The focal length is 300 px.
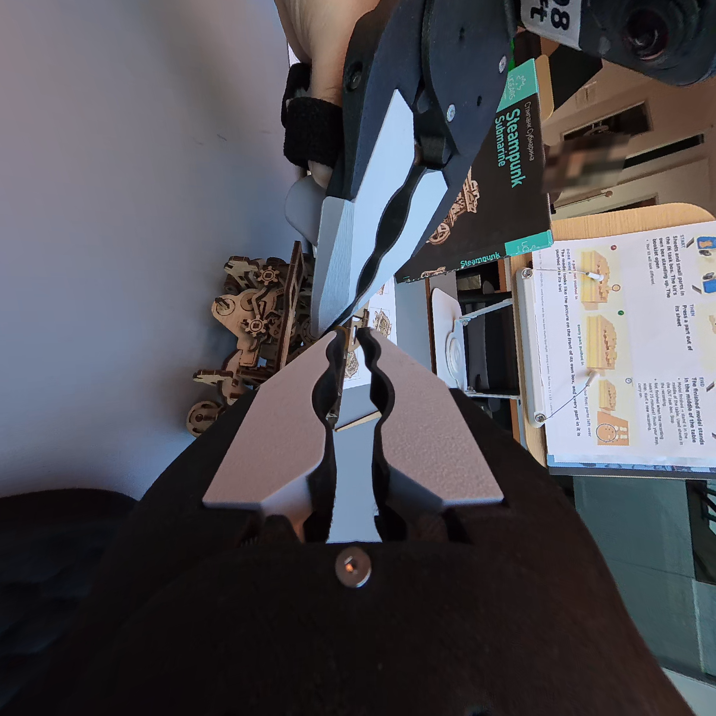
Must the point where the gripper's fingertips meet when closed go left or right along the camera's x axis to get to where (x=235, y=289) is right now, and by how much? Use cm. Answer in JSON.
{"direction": "left", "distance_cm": 6.7}

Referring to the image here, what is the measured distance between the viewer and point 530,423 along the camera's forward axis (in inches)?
15.56

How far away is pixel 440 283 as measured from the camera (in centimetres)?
53.9

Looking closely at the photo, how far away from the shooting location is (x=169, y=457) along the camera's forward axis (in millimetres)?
155

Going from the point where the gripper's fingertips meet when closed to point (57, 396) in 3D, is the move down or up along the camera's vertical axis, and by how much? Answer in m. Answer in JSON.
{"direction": "down", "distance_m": 0.029}

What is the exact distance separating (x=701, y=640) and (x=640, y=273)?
4.80m

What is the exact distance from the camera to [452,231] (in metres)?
0.34

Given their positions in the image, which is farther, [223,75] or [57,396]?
[223,75]

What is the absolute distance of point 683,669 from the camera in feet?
9.69

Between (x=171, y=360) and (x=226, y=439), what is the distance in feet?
0.35

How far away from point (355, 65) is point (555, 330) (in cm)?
40.1

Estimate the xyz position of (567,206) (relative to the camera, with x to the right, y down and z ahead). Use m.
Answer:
(2.722, -1.963, 3.899)

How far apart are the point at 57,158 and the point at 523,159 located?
361 millimetres

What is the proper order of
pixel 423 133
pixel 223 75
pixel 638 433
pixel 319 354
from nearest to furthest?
pixel 319 354
pixel 423 133
pixel 223 75
pixel 638 433

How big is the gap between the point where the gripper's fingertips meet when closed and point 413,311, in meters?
0.29

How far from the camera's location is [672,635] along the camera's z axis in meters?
2.98

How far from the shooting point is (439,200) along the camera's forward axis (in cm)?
15.8

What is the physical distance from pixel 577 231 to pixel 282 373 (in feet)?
1.55

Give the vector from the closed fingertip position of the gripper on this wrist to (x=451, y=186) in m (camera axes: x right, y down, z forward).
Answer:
(0.051, -0.078, 0.006)

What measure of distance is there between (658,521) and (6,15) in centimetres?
464.6

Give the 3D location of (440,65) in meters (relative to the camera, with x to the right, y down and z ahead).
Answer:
(0.031, -0.109, 0.112)

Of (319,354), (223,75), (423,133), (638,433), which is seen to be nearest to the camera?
(319,354)

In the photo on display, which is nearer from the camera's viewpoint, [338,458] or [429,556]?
[429,556]

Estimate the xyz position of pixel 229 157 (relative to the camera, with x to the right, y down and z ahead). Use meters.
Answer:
(-0.085, -0.133, 0.199)

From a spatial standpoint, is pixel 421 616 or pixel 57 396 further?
pixel 57 396

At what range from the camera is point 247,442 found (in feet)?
0.26

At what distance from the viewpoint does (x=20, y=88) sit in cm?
12.1
